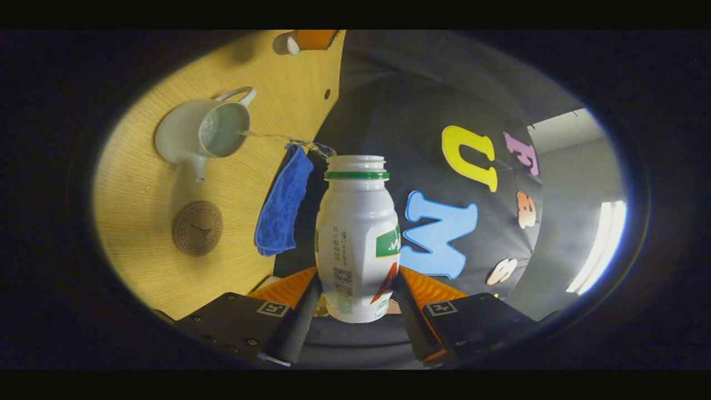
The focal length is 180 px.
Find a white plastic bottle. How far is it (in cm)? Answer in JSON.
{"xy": [356, 246], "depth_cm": 10.1}
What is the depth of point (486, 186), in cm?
53.4
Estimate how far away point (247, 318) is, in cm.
6.0
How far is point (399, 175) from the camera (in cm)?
53.5
